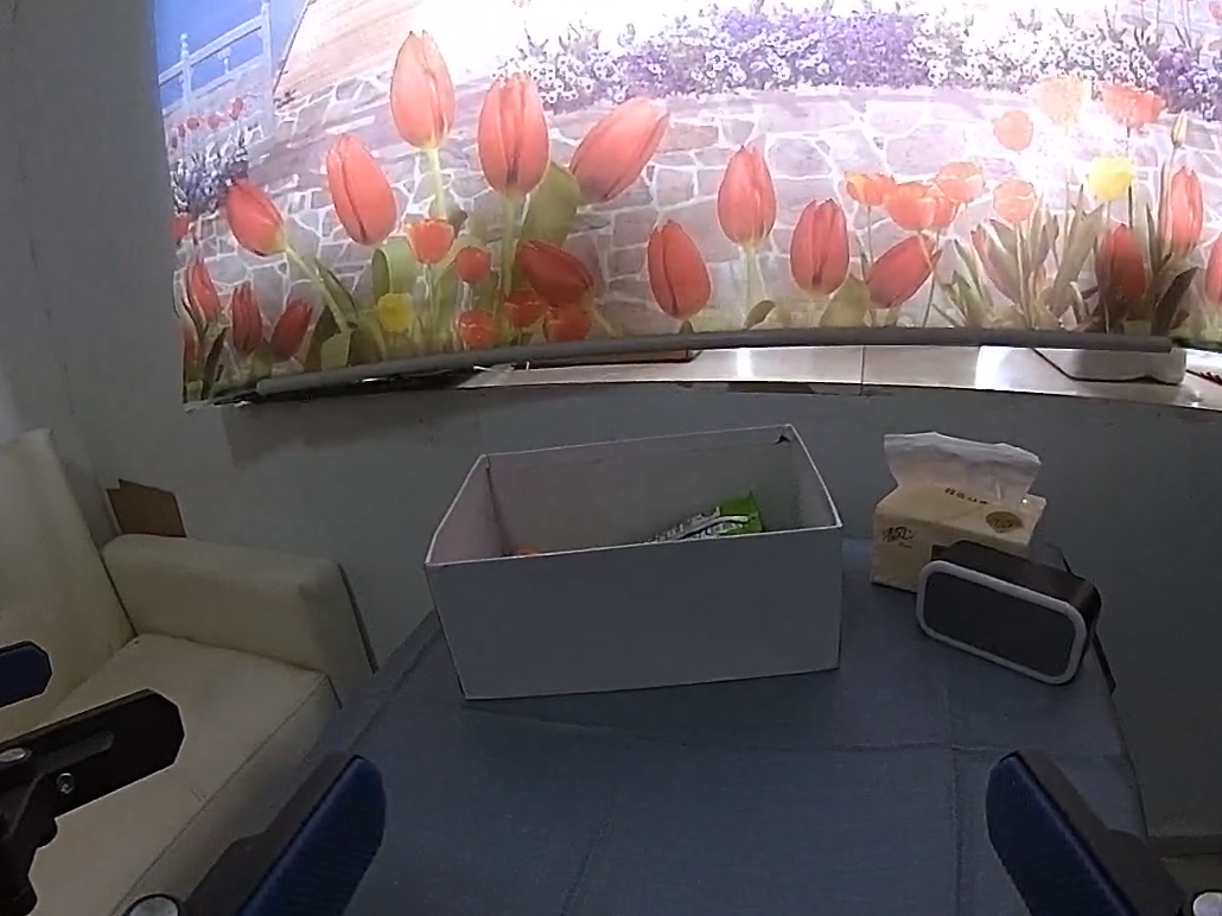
### Which side is the cream tissue pack on compared to the white box at x=609, y=608 in the image, right or left?
right

### Looking at the gripper camera image, is the white box at x=609, y=608 wider than 0.1 metres? Reply YES or NO.
YES.

